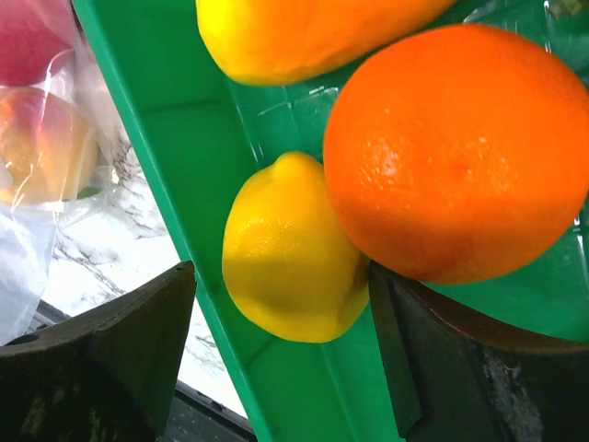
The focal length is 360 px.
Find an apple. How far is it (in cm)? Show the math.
Location: (48, 140)
Endpoints: (49, 93), (49, 201)
Span in the image = 201 − 93 = 108 px
True span ≈ 6.7 cm
Distance = focal length × true span / span in the image = 360 × 6.7 / 108 = 22.3 cm
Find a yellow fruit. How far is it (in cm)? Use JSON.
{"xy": [295, 273], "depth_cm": 13.2}
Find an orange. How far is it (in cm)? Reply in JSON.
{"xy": [456, 142], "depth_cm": 8.2}
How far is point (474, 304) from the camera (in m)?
0.164
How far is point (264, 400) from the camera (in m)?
0.181
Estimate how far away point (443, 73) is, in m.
0.083
